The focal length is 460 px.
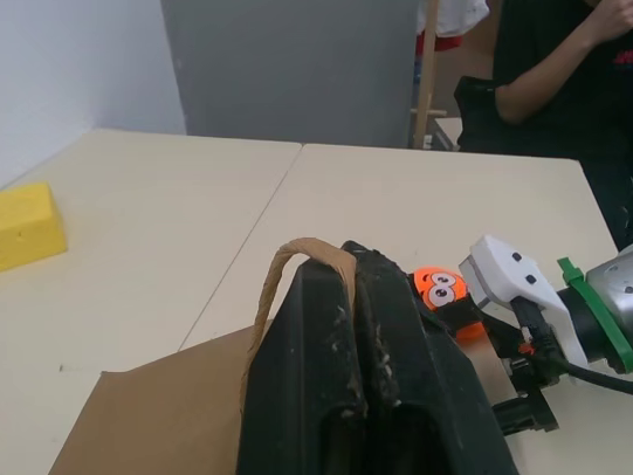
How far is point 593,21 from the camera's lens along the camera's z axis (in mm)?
885

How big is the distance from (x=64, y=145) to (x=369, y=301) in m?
0.776

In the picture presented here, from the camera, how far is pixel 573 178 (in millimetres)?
591

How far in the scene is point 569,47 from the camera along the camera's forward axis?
36.11 inches

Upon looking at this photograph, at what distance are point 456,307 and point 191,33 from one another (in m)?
0.819

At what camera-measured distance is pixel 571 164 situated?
0.622 meters

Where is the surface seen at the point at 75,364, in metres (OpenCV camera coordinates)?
(-0.198, 0.105, 0.376)

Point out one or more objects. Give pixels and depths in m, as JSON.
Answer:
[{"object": "person", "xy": [589, 52], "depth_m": 0.915}]

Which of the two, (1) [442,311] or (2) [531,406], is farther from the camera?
(1) [442,311]

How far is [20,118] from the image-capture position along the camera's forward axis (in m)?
0.631

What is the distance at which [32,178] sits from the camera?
0.638 meters

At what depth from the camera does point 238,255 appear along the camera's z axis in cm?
48.4

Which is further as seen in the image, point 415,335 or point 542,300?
point 542,300

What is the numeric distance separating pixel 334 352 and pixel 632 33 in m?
1.169

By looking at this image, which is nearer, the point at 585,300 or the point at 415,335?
the point at 415,335

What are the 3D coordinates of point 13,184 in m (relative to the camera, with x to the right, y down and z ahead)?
(-0.419, -0.074, 0.627)

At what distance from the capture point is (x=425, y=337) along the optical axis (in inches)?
2.61

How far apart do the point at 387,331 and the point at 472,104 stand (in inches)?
47.12
